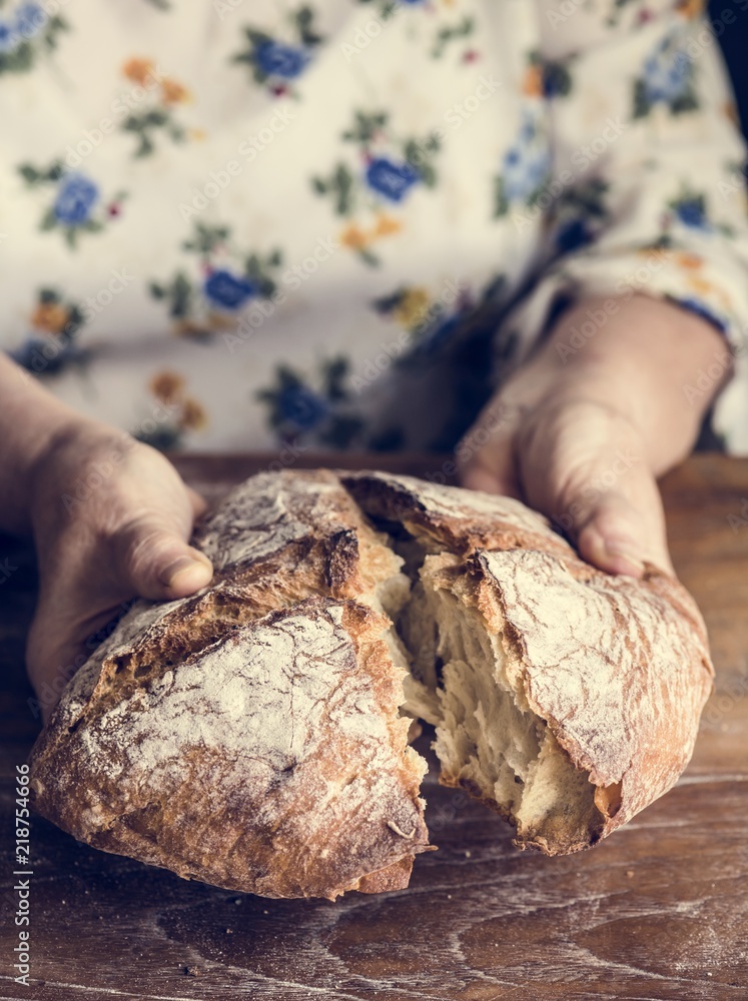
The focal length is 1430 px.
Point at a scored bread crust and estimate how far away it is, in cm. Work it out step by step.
Pixel: (325, 695)
Opposite edges: (35, 745), (706, 640)
Apparent size = sqrt((706 - 35)**2 + (745 - 640)**2) = 679 px
Real size ~ 27.0 cm
Distance = focal length * real size / apparent size = 1430 * 27.0 / 679 = 56.9 cm
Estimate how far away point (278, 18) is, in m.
0.727
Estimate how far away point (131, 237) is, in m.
0.736
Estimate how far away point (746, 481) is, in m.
0.810
